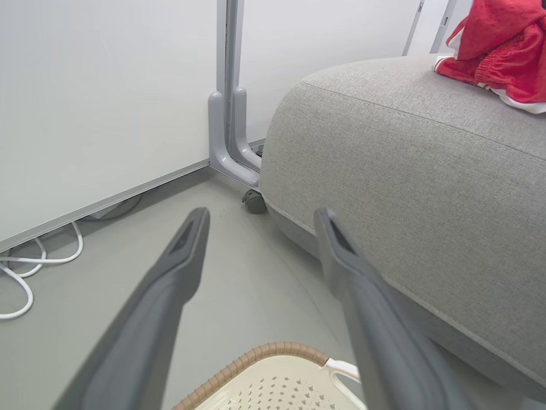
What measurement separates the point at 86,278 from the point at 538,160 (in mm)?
651

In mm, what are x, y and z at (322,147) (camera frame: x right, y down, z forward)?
(70, -80, 387)

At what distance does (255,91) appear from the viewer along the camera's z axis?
0.723 metres

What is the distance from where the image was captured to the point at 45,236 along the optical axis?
0.541 meters

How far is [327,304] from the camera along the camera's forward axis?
500mm

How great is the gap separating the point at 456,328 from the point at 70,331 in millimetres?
543

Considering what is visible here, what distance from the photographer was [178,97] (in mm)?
555

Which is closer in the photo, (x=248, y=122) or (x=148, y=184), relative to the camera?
(x=148, y=184)

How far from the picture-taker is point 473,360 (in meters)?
0.365

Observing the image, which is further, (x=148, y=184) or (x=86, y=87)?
(x=148, y=184)

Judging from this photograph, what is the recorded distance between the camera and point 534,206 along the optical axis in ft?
0.836

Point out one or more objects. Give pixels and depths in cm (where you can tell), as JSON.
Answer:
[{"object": "white cable", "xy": [14, 273]}, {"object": "grey metal post", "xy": [227, 114], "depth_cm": 69.5}]

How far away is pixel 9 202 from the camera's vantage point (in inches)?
16.17

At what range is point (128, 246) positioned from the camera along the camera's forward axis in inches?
21.76

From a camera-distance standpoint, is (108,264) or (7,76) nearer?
(7,76)

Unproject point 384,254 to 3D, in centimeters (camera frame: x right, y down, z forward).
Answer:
(15.2, 6.7, 38.0)

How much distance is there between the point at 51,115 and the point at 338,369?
50.9 centimetres

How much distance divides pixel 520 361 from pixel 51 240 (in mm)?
766
